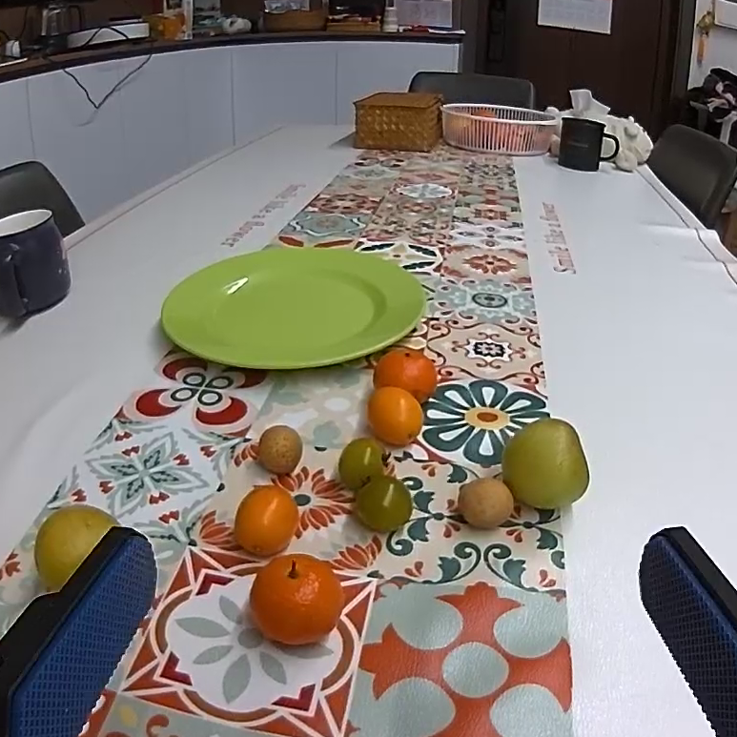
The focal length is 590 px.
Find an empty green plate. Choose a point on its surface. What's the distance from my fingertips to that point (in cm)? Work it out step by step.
Where the fingertips would meet: at (403, 518), depth ≈ 12.9 cm
Empty green plate: at (293, 308), depth ≈ 49.9 cm
Ahead = object depth - fingertip depth = 49.9 - 12.9 = 37.0 cm
Right of the fingertips ≈ -9.2 cm
Down from the fingertips ≈ -7.8 cm
Total distance = √(ahead² + right² + down²) = √(37.0² + (-9.2)² + (-7.8)²) = 38.9 cm
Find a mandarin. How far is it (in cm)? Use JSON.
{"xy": [297, 599], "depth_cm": 22.2}
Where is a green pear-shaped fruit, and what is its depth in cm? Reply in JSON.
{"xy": [545, 463], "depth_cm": 28.7}
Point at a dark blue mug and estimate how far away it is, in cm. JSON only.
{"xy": [26, 263], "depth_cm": 46.8}
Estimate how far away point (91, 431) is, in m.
0.35
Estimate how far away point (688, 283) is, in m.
0.60
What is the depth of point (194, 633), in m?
0.23
